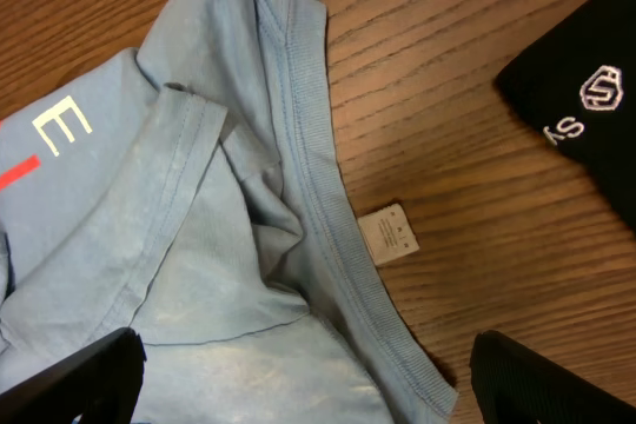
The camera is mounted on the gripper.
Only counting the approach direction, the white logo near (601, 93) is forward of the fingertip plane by 8.7 centimeters.
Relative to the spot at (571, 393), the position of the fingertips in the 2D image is higher.
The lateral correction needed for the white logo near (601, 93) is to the right.
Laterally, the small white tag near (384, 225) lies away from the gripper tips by 4.0 centimeters right.
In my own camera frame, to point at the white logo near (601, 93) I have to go up.
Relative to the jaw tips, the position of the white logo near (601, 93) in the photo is higher.
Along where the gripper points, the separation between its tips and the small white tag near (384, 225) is 10.4 centimeters.
